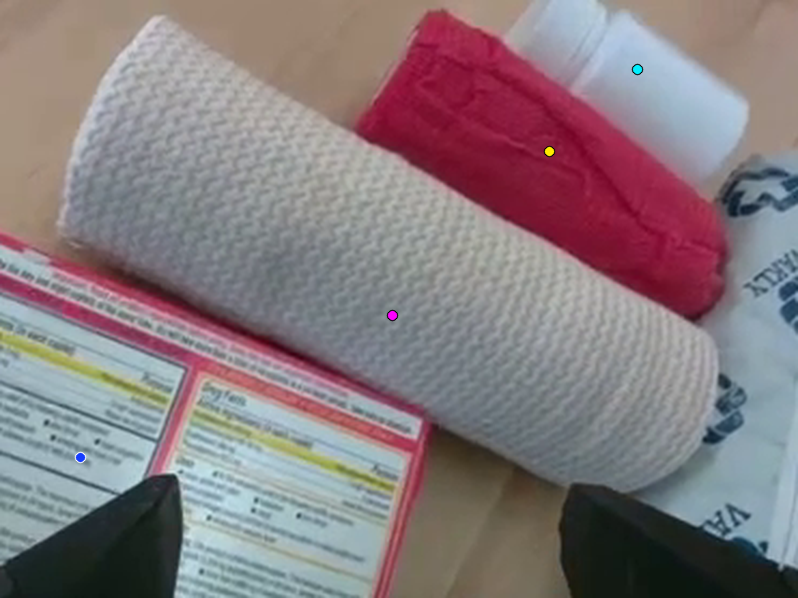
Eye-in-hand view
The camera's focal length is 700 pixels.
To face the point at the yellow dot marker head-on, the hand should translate 2.2 inches right and 2.0 inches up.
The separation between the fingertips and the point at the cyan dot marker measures 6.8 inches.
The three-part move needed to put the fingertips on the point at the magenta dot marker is 0.3 inches right, 0.7 inches up and 2.1 inches forward.
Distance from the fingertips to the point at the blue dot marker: 2.6 inches.
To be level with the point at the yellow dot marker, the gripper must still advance 4.2 inches.
